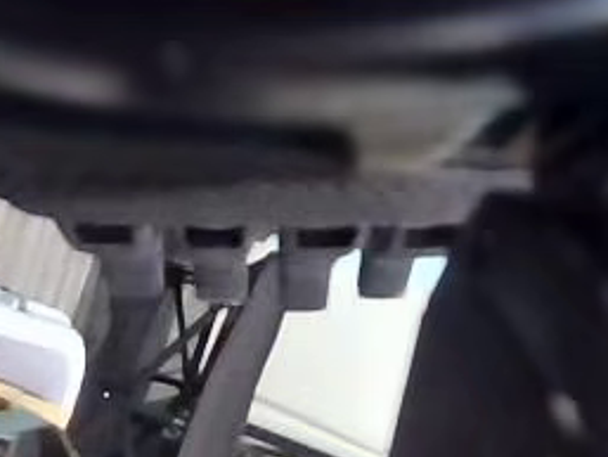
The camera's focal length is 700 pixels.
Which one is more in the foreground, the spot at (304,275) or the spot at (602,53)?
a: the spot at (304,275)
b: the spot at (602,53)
b
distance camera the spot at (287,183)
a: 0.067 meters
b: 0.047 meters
a
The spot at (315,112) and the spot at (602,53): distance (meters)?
0.018 meters
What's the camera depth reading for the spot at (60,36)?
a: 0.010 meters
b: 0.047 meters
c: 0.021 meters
b
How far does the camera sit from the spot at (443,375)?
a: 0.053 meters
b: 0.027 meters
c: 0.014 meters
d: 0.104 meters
a
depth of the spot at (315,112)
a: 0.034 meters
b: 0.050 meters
b
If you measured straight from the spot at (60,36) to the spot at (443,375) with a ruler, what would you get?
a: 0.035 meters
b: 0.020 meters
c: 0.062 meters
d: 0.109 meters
a
